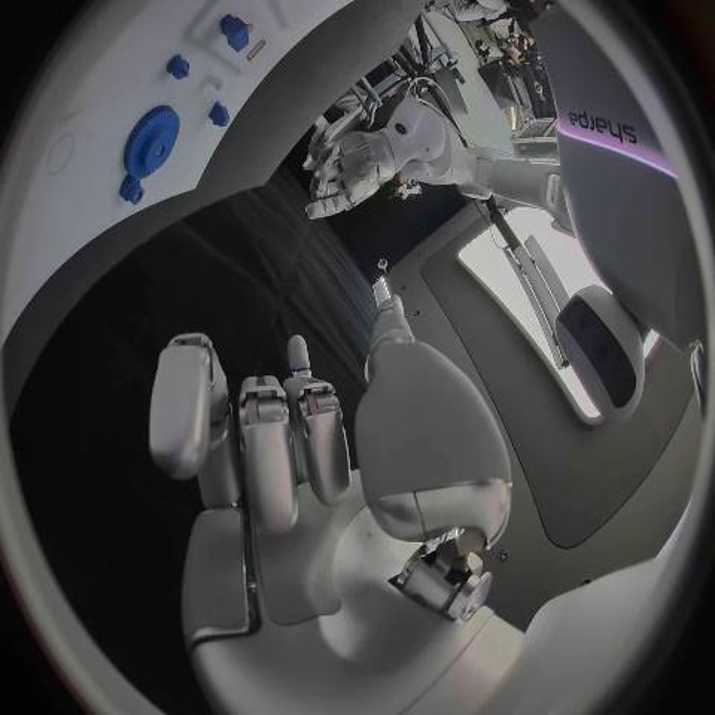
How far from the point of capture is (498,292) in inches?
63.14

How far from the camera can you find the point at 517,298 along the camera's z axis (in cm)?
141.4

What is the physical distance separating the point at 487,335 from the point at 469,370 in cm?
30.7

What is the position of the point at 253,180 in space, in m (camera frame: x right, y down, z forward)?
(-0.283, -0.410, 0.461)

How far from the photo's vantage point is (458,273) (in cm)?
212.5

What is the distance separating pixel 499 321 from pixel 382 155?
5.917ft

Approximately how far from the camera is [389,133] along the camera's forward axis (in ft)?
0.770

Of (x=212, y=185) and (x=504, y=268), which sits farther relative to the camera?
(x=504, y=268)

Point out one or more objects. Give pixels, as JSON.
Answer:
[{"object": "board", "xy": [90, 91]}]

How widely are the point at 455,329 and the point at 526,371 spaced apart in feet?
2.692

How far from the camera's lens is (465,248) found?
2.150 metres

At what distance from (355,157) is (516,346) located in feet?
5.652

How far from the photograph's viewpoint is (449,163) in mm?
299

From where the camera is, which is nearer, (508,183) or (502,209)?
(508,183)

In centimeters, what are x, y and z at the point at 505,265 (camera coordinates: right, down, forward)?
(156.1, -73.6, 160.6)

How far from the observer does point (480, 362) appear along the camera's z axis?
5.055 ft

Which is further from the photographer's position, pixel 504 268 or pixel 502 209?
pixel 504 268

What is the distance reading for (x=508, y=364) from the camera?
1323 millimetres
